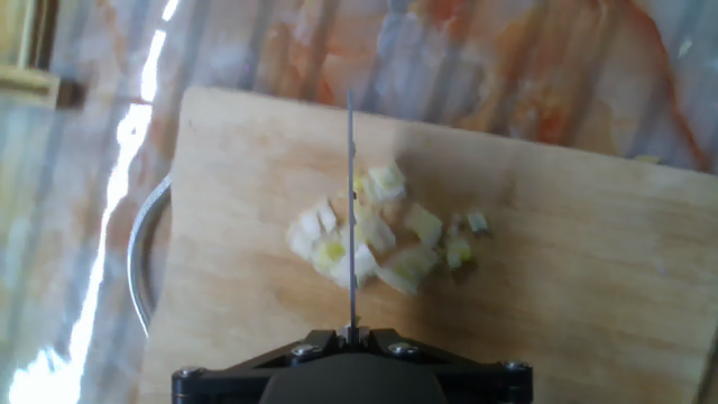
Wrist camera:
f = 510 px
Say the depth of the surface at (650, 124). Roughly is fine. Approx. 287 mm
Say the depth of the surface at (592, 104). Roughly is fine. Approx. 290 mm
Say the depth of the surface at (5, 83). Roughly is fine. Approx. 337 mm
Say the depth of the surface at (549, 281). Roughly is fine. Approx. 286 mm
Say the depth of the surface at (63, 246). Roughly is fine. Approx. 346 mm
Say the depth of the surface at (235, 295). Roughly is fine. Approx. 314 mm
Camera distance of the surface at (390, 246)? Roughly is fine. Approx. 294 mm
